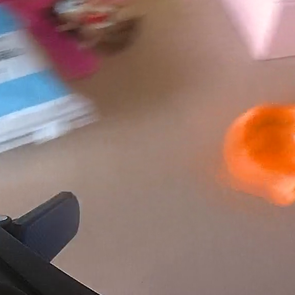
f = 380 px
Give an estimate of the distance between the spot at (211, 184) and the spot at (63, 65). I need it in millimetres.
About 123 mm, straight-line.
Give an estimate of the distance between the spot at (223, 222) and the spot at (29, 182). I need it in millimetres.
About 104 mm, straight-line.
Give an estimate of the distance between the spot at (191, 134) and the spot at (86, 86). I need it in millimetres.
About 73 mm, straight-line.
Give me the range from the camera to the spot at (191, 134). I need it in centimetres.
Somewhere near 22.0 cm.
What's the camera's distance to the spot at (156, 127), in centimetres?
About 22.2 cm from the camera.
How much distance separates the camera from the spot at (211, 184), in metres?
Roughly 0.202 m from the viewpoint.
